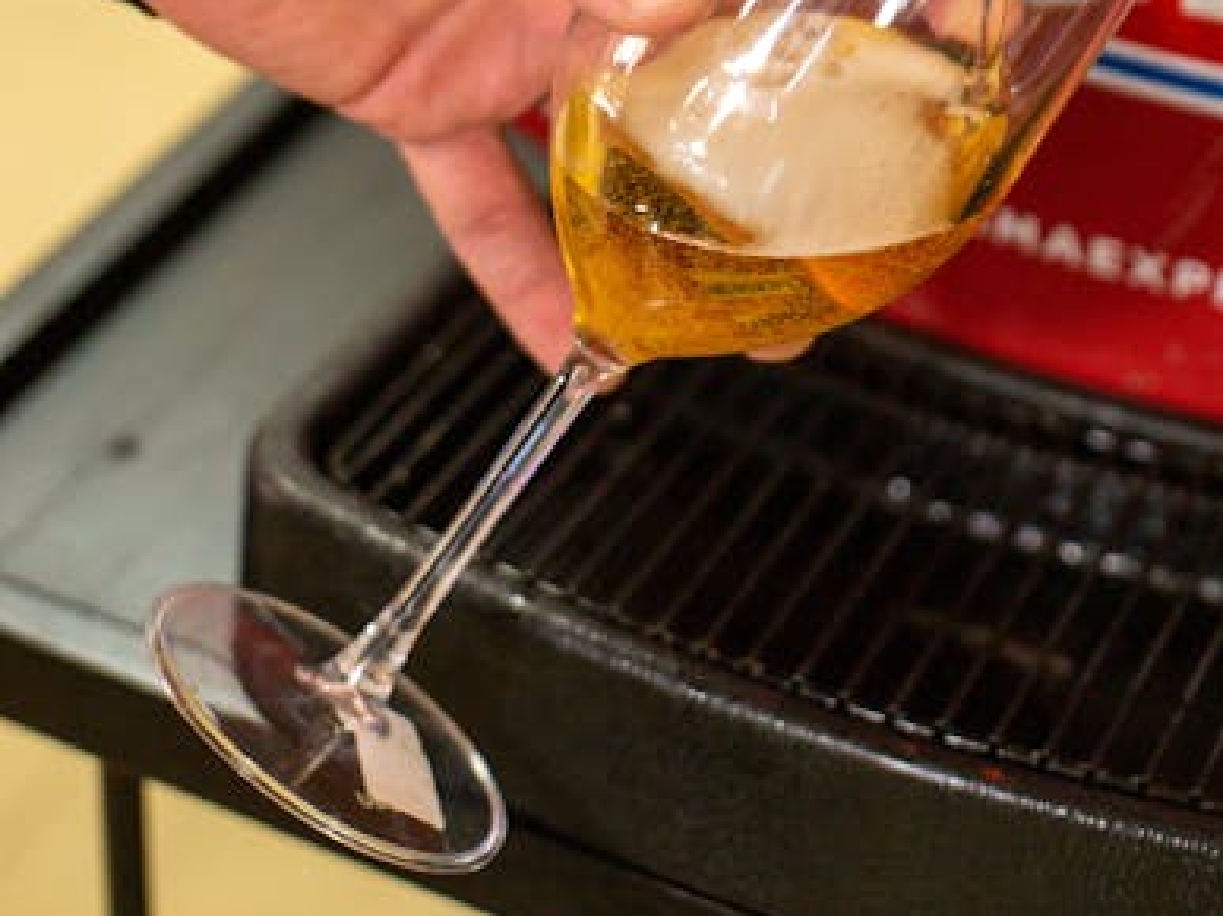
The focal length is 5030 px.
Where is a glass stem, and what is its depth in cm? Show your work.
Pixel: (469, 529)
Edges: (349, 687), (602, 355)
Apparent span = √((602 − 349)² + (687 − 355)²) = 417 px
True span ≈ 6.6 cm
Distance = focal length × true span / apparent span = 5030 × 6.6 / 417 = 79.6 cm
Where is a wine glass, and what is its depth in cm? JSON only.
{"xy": [718, 197], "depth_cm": 73.8}
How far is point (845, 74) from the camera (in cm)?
74.5
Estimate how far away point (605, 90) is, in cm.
75.4
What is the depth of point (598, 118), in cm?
75.4
